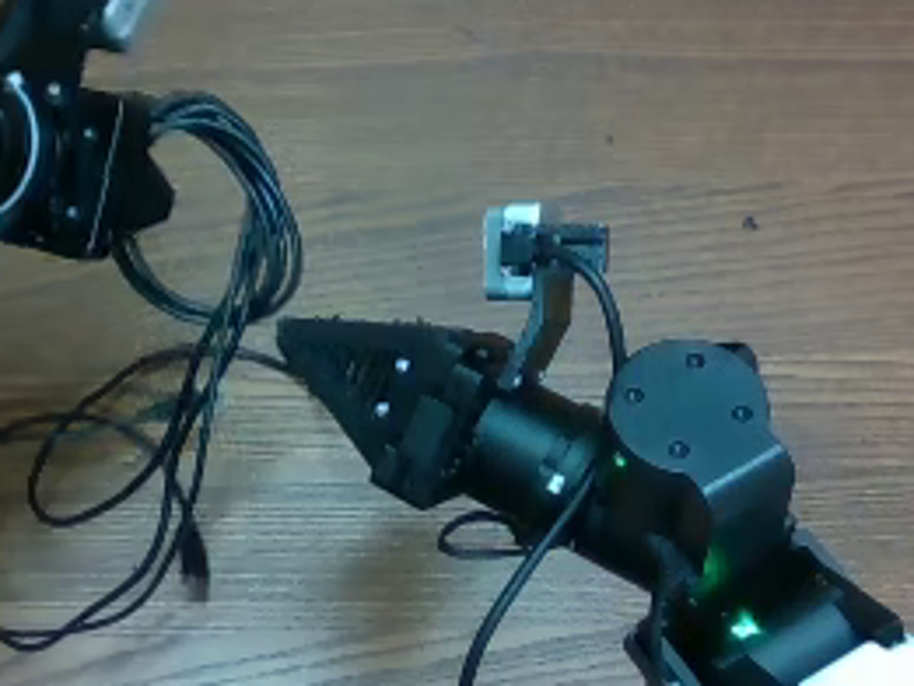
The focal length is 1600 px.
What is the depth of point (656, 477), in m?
0.57
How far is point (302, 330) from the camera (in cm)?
71.6
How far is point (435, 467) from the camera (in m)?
0.65
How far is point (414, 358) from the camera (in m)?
0.68
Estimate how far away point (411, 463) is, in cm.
65.4
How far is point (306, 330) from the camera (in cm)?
71.5
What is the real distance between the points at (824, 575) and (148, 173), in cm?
32.8
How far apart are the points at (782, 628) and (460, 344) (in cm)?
17.2
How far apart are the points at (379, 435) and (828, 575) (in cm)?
18.9
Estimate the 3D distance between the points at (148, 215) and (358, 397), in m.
0.12
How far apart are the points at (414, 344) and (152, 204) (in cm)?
13.6
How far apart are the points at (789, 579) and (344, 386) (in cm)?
20.7
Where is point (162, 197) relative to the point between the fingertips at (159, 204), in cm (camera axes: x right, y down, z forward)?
0.2, -0.2, -0.6
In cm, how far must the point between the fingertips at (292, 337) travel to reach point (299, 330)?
0.8
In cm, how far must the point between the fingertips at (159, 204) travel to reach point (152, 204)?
1.4
